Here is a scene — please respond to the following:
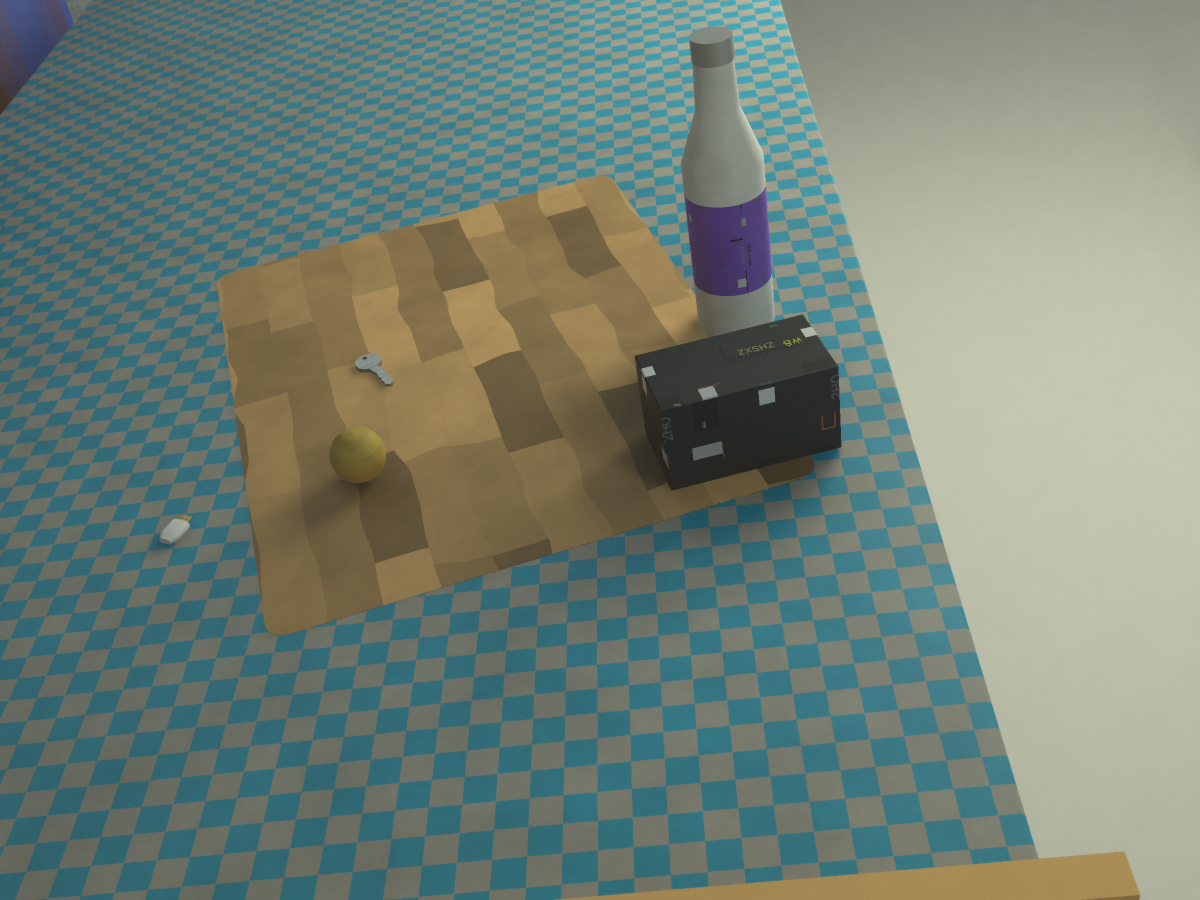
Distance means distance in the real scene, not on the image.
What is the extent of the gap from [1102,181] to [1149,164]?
0.347 ft

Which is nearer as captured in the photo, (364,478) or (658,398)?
(658,398)

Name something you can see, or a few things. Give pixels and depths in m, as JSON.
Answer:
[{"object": "ball", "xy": [357, 454], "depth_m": 0.950}, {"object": "box", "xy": [739, 401], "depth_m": 0.891}]

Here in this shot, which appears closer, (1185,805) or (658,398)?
(658,398)

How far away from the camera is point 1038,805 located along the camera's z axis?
1.487m

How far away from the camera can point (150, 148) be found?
150.2 centimetres

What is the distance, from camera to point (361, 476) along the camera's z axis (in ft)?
3.143

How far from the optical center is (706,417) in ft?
2.927

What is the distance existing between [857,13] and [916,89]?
467mm

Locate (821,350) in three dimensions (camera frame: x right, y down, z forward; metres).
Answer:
(0.147, -0.066, 0.908)

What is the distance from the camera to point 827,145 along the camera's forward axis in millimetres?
2771

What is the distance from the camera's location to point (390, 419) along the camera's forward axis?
1034mm

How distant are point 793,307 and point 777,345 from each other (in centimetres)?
16.8

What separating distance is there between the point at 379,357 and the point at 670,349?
0.914 feet

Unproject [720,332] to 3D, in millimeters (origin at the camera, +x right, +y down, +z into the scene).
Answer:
(93, -90, 1053)

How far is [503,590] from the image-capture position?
86.9 centimetres

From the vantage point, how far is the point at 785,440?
0.919 meters
